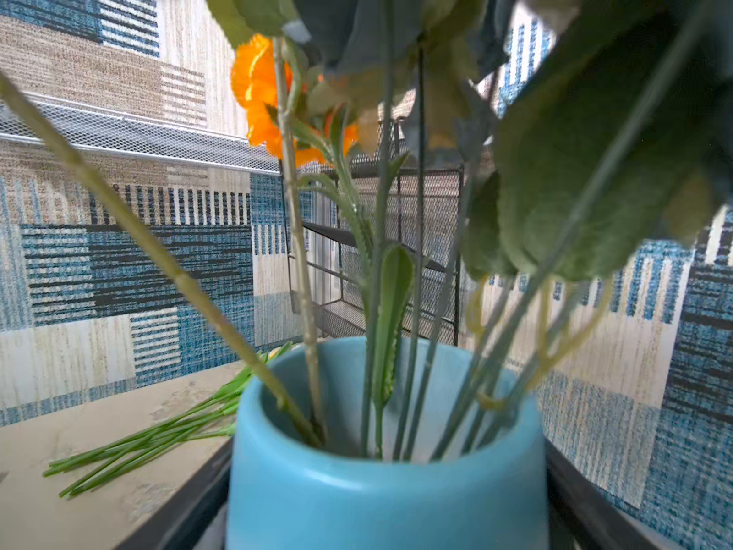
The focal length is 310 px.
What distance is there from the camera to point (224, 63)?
1.945 ft

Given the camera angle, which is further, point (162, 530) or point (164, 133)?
point (164, 133)

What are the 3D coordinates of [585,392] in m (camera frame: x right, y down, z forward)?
(0.265, 0.132, 0.357)

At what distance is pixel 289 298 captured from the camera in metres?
0.747

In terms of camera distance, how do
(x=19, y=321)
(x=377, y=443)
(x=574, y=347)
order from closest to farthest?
(x=377, y=443)
(x=574, y=347)
(x=19, y=321)

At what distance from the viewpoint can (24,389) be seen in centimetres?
50.7

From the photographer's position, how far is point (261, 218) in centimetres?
67.8

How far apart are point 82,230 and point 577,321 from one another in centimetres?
72.7

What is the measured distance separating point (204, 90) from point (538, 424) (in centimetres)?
70.3

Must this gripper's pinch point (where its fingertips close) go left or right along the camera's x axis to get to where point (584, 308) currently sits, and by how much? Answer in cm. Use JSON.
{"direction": "right", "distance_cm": 25.4}

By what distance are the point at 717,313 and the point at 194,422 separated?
60.7 cm

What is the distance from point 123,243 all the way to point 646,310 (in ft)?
2.451

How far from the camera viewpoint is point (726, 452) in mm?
269

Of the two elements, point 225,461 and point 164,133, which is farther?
point 164,133

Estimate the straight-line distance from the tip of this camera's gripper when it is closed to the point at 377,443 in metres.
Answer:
0.003

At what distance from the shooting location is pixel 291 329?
0.762 meters

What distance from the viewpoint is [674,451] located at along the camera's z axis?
0.298 m

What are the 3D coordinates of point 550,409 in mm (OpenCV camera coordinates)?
(241, 163, 389)

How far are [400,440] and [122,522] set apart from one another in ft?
1.213

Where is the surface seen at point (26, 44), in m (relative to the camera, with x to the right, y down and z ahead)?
(-0.460, -0.295, 0.451)

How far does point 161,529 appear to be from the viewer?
0.059 metres

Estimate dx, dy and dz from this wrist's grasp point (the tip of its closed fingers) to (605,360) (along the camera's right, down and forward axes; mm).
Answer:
(270, 43, 244)

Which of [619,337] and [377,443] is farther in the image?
[619,337]

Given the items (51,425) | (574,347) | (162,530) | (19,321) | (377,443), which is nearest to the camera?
(162,530)

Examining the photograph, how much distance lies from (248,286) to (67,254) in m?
0.278

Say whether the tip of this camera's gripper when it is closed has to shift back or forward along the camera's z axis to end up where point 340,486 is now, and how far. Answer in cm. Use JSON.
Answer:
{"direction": "back", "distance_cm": 4.1}

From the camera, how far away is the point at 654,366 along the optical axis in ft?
1.003
